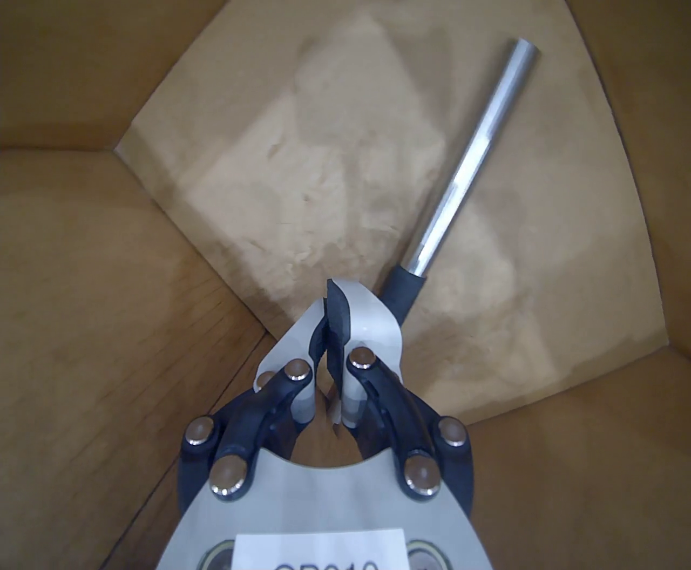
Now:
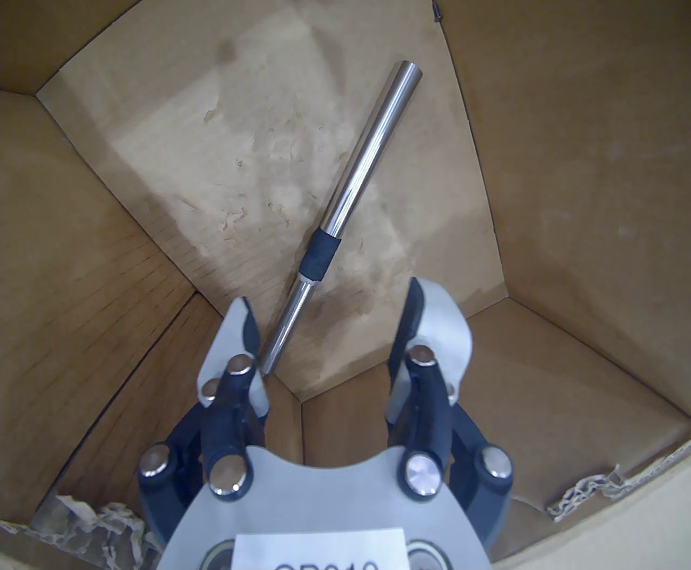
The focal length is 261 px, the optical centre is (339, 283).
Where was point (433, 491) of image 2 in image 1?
on the gripper
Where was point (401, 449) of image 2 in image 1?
on the gripper
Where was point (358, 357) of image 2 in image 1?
hidden
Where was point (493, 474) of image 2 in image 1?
on the gripper
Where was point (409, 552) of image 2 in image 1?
on the gripper
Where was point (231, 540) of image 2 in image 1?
on the gripper
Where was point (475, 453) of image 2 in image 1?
on the gripper
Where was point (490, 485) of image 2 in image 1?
on the gripper
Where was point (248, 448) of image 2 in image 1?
on the gripper
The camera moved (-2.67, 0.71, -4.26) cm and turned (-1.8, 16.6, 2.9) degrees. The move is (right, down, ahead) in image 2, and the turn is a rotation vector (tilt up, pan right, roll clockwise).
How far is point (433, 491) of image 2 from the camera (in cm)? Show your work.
Match in image 1: it moves with the camera, so can't triangulate
Depth ≈ 5.4 cm
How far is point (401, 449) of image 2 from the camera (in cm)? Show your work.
Match in image 1: it moves with the camera, so can't triangulate
Depth ≈ 6.3 cm
